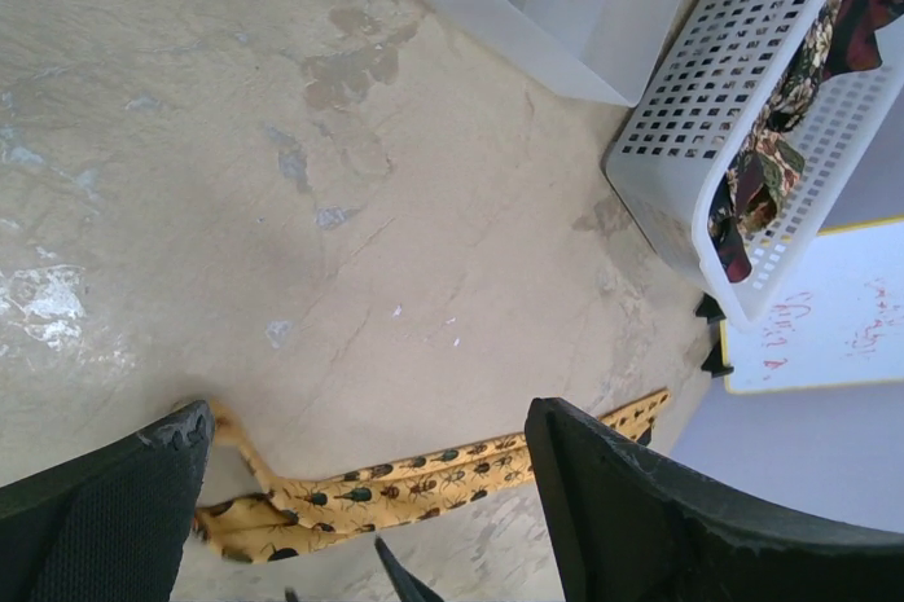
Question: If I nudge the gripper to the left, will it move away from the fabric at (x=273, y=524)?
Options: Yes | No
Answer: No

Question: In this image, would the fabric at (x=273, y=524) be right or left of the basket at (x=674, y=149)?
Options: right | left
Answer: left

Question: Would the fingertips undershoot the level of the basket at (x=674, y=149) were the gripper moved 8 inches forward along its axis?
Options: No | Yes
Answer: Yes

